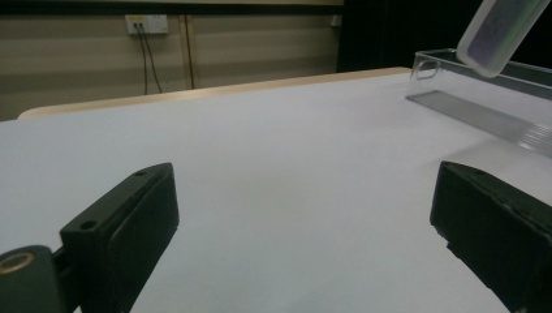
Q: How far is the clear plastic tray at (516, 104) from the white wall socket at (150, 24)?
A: roughly 133.1 cm
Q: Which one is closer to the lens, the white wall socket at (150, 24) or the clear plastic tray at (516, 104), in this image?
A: the clear plastic tray
